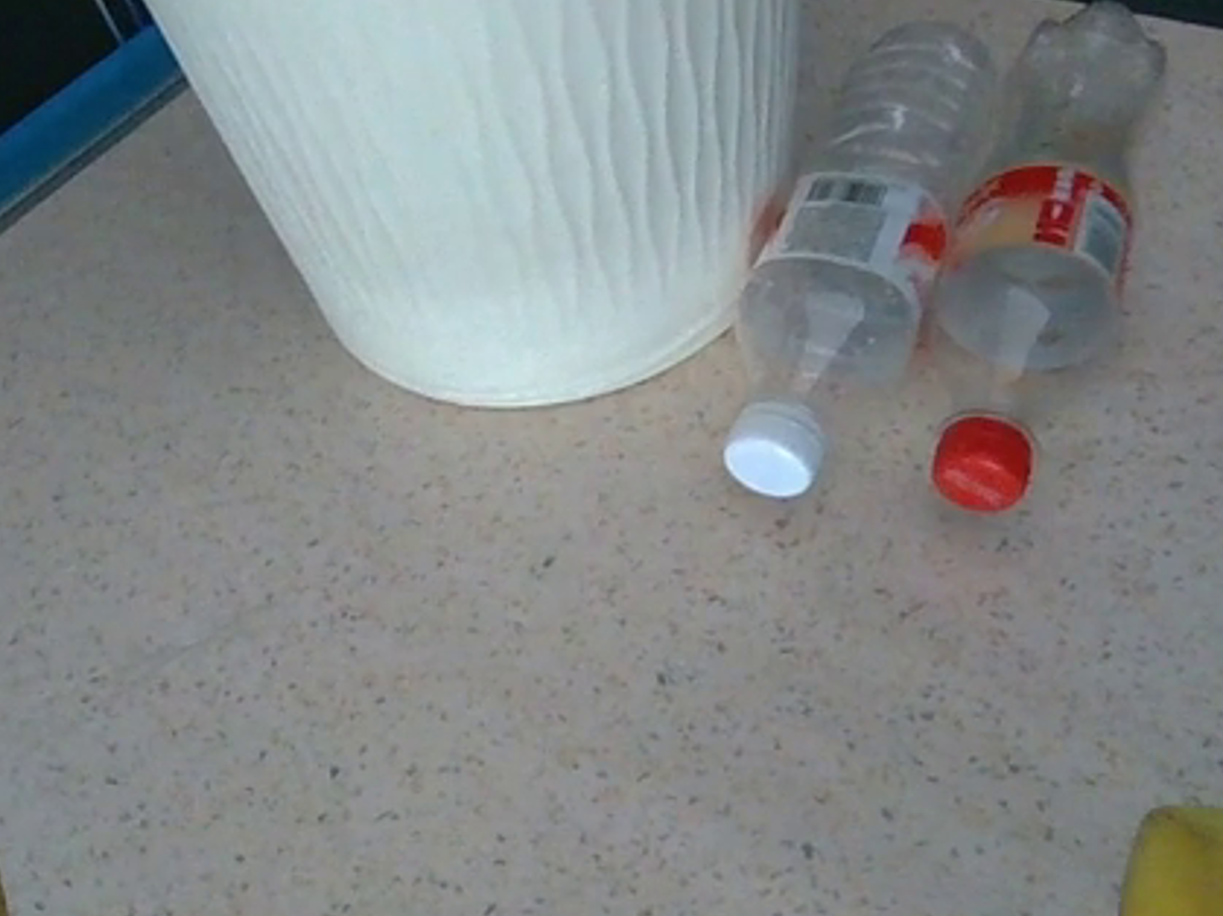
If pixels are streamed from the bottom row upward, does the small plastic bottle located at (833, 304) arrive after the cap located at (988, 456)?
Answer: Yes
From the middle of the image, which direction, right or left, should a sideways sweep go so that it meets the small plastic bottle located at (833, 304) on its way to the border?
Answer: Right
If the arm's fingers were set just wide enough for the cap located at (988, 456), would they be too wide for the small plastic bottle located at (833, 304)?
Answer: No
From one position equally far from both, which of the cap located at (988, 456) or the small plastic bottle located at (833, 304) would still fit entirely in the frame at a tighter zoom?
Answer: The cap
